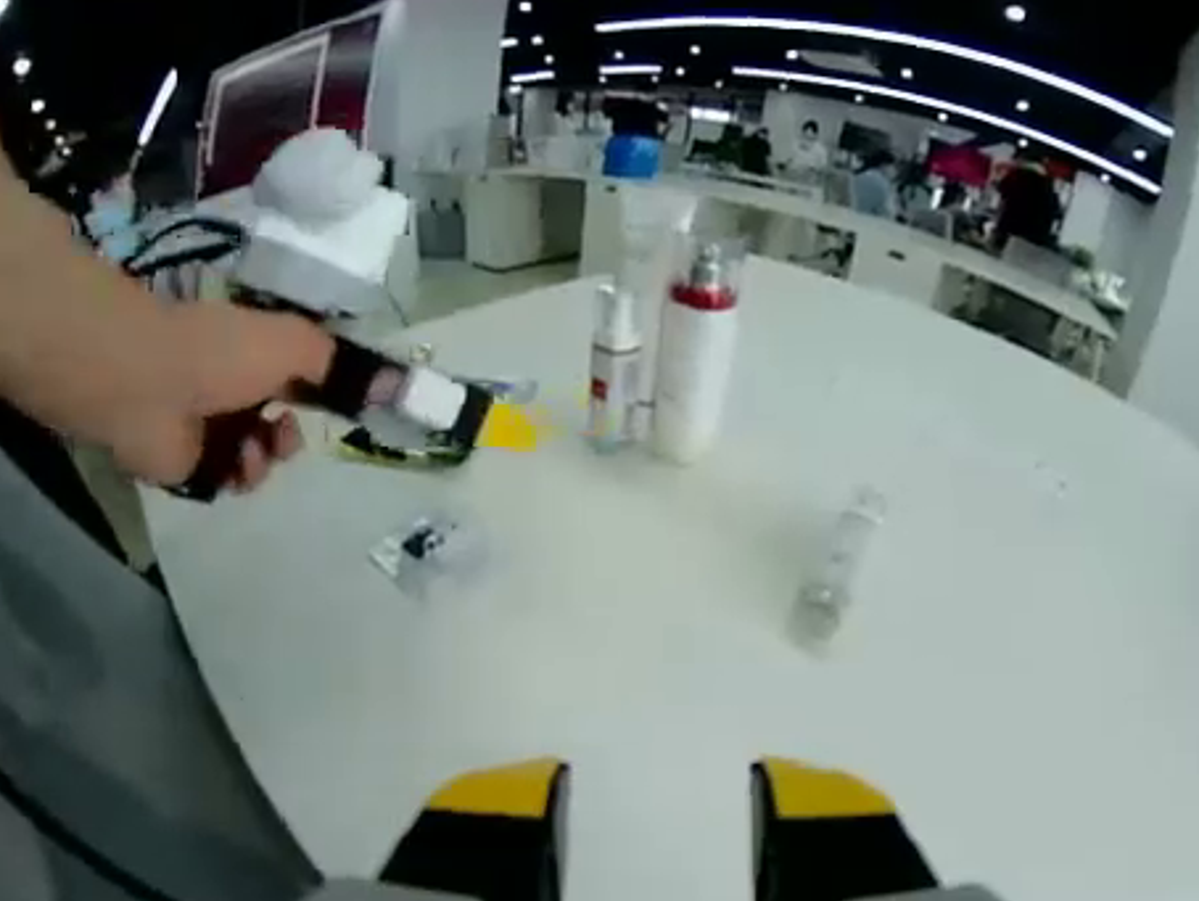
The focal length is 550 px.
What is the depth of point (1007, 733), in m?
0.232
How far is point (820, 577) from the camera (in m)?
0.315
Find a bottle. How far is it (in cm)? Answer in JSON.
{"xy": [701, 318], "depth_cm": 33.0}
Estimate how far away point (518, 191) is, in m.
3.244
